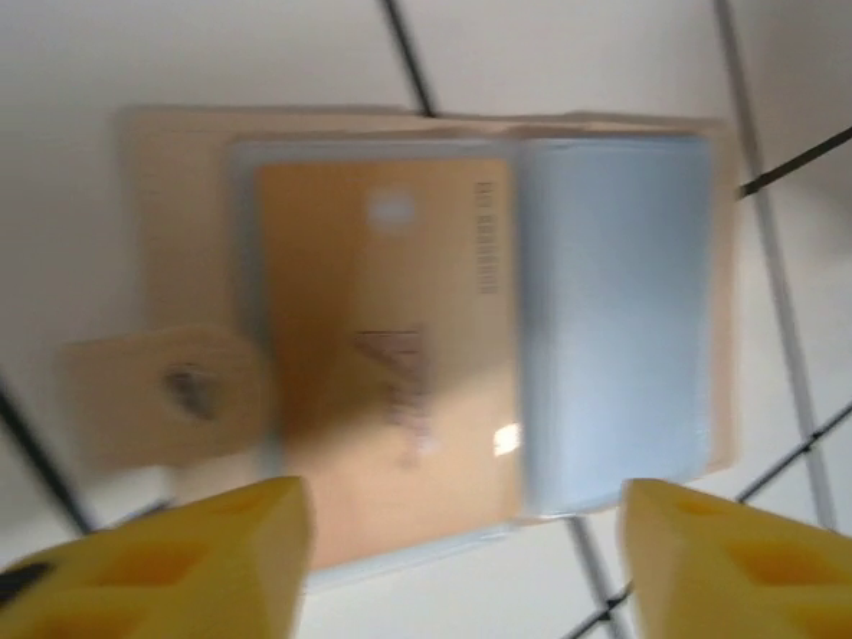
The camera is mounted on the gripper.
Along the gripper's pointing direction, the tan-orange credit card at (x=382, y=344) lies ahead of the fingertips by 37 mm.
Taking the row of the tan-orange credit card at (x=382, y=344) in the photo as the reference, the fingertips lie below it.
